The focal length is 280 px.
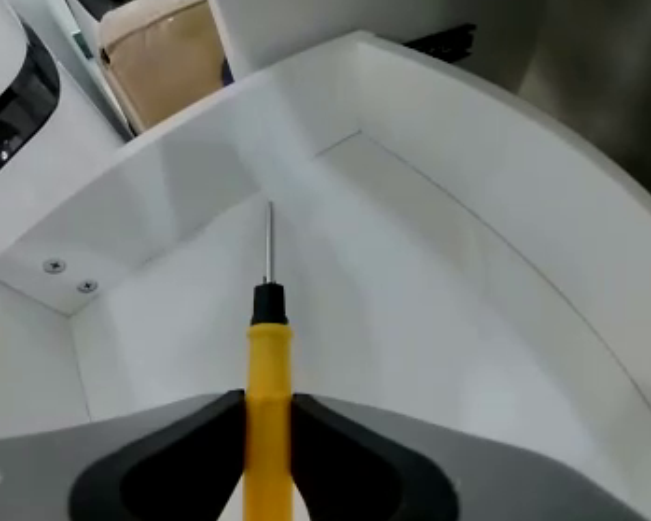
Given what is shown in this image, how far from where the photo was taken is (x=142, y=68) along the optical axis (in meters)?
0.20

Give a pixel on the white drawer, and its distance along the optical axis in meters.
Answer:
[474, 275], 0.154 meters

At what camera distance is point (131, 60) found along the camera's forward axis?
18.6 centimetres

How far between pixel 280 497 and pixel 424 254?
13.9 cm

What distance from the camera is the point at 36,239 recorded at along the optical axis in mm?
119

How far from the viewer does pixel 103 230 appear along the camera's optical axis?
0.15 meters

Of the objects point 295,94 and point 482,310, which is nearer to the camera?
point 482,310

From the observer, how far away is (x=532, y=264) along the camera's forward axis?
154mm

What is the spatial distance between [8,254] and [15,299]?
0.04 metres

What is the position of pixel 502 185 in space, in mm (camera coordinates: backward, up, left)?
(-149, 41, -100)

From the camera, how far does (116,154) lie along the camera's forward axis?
13.1 cm

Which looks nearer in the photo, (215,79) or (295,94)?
(295,94)

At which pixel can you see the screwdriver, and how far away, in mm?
(263,415), 100 mm

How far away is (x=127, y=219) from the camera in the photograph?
15.3 cm

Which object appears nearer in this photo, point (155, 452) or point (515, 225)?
point (155, 452)

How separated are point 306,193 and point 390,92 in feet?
0.28

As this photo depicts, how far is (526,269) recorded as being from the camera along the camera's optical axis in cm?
15.2

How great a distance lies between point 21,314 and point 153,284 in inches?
3.91

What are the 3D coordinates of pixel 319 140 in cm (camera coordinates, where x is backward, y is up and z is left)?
(-20.7, 9.1, 0.2)
